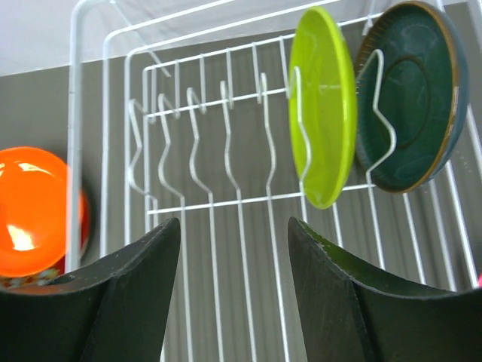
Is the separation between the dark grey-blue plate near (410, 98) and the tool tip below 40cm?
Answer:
yes
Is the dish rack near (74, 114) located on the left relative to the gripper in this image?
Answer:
yes
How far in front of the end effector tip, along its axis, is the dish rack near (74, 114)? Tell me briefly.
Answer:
23.4cm ahead.
